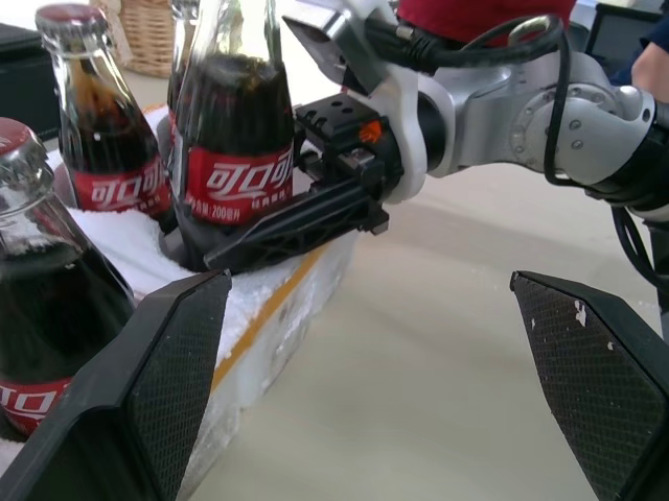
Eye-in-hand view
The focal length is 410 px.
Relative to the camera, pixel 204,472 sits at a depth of 21 centimetres.
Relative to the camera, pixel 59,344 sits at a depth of 13 centimetres.
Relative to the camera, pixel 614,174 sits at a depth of 23 centimetres.
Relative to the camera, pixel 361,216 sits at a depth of 19 centimetres.
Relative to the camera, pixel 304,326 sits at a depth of 28 centimetres.
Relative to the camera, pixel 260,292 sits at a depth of 18 centimetres.
